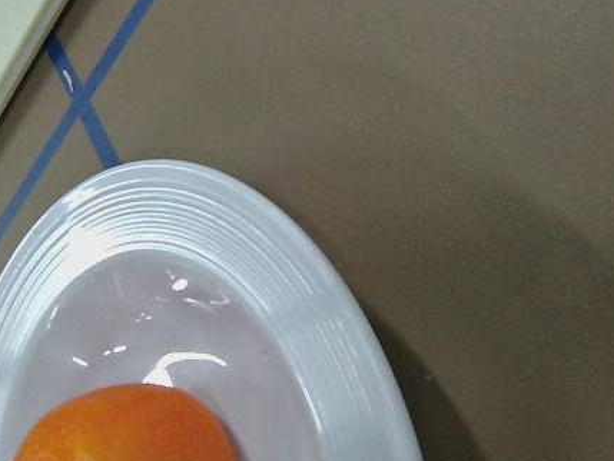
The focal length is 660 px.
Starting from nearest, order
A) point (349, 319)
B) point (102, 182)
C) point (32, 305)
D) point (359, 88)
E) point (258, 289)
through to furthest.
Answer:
point (349, 319) < point (258, 289) < point (359, 88) < point (102, 182) < point (32, 305)

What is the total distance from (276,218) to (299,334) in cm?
3.2

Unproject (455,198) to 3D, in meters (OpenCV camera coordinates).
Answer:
(0.041, -0.009, 0.183)

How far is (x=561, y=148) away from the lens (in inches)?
6.53

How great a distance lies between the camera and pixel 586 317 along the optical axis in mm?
159

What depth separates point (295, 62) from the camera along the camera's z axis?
0.738 ft

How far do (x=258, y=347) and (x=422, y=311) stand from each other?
0.048 m

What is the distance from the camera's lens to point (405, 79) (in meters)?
0.196

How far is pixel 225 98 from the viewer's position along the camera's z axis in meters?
0.246

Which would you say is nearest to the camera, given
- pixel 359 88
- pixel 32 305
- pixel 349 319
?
pixel 349 319

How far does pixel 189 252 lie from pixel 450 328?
0.080 metres

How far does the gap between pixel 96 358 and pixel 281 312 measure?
9.6 cm

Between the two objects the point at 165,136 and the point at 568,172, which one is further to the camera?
the point at 165,136

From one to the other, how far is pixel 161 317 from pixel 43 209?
13.2 cm

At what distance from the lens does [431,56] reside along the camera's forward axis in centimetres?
19.2

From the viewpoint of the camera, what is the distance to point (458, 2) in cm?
18.7

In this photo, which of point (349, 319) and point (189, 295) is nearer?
point (349, 319)

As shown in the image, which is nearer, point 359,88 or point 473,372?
point 473,372

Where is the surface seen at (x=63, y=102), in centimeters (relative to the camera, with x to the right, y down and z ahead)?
(-11.7, -6.2, 31.8)

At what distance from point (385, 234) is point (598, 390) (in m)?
0.070

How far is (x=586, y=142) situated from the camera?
0.162 m

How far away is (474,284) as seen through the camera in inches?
7.00

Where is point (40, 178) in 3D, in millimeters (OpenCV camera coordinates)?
(-130, -26, 324)
